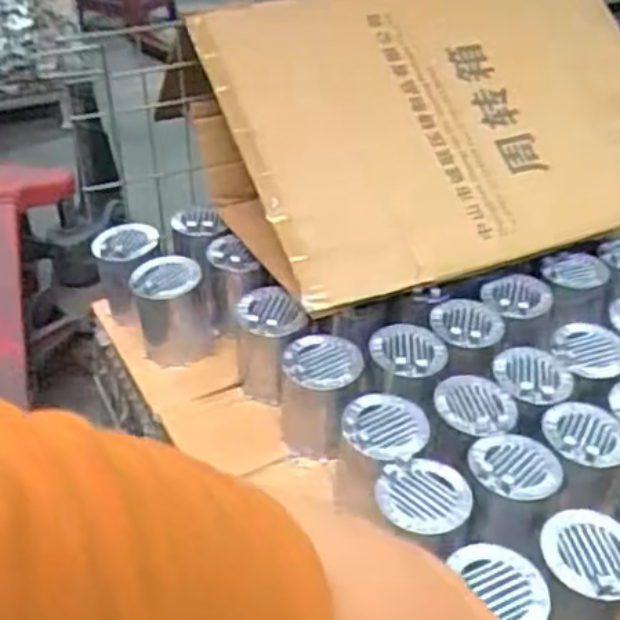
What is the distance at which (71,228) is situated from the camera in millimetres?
1535

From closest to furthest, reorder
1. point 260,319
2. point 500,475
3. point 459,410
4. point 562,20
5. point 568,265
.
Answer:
point 500,475 → point 459,410 → point 260,319 → point 568,265 → point 562,20

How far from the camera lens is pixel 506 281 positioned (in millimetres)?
969

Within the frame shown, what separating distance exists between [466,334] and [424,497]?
0.25m

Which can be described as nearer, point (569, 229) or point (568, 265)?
point (568, 265)

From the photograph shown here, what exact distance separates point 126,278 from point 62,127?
1.79 metres

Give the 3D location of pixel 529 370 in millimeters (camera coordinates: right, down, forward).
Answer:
(245, 68, 859)

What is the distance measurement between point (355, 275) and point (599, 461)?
35.4cm

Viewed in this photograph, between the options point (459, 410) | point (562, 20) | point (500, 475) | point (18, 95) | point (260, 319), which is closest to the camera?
point (500, 475)

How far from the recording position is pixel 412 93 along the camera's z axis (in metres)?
1.03

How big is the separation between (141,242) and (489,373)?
0.48 m

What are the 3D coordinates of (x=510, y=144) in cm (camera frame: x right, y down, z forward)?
(26.2, -21.6, 100.1)

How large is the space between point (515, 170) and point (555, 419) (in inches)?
14.22

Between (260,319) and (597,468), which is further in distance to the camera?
(260,319)

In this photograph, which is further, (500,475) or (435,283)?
(435,283)

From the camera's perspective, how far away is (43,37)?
2.54 meters

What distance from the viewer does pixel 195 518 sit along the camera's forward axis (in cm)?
21.7

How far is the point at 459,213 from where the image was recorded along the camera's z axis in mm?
1133

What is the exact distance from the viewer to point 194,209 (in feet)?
3.71

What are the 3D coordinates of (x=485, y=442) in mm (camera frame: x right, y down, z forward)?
(174, 132, 767)

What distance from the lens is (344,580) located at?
1.021 feet

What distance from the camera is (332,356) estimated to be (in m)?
0.84

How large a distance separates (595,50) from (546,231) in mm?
269
